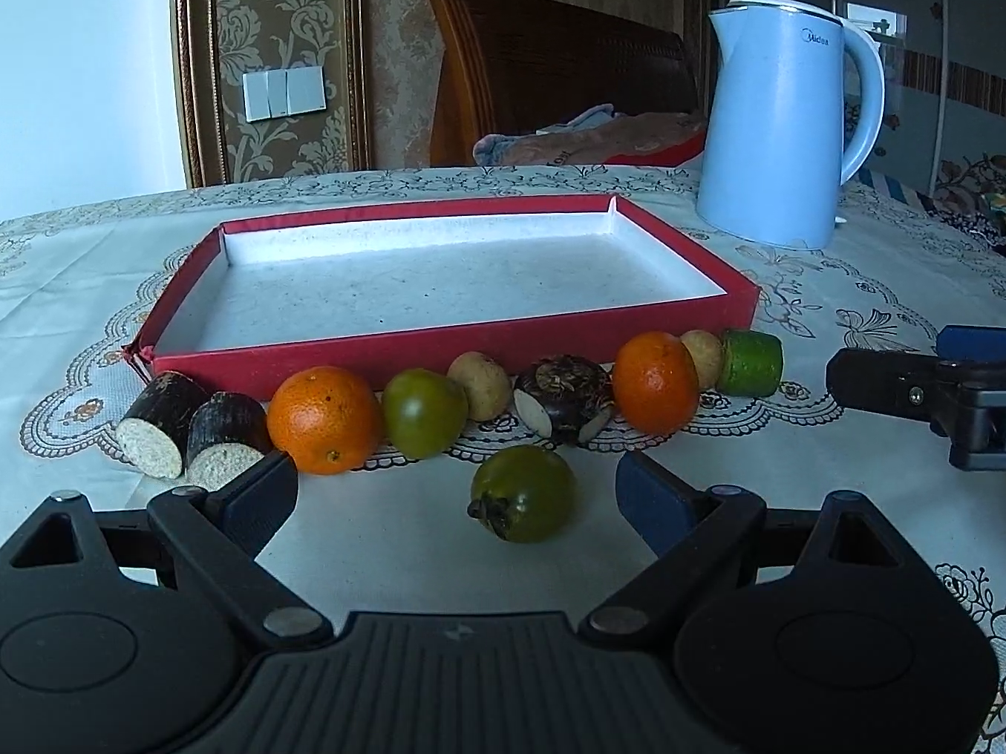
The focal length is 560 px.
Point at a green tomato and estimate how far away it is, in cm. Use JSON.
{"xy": [523, 492], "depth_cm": 16.5}
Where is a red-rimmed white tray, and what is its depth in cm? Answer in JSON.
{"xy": [374, 291], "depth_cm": 34.9}
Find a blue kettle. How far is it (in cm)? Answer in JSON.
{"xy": [779, 164], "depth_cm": 42.2}
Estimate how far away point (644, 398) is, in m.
0.210
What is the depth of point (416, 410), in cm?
20.4
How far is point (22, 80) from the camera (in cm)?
60.4
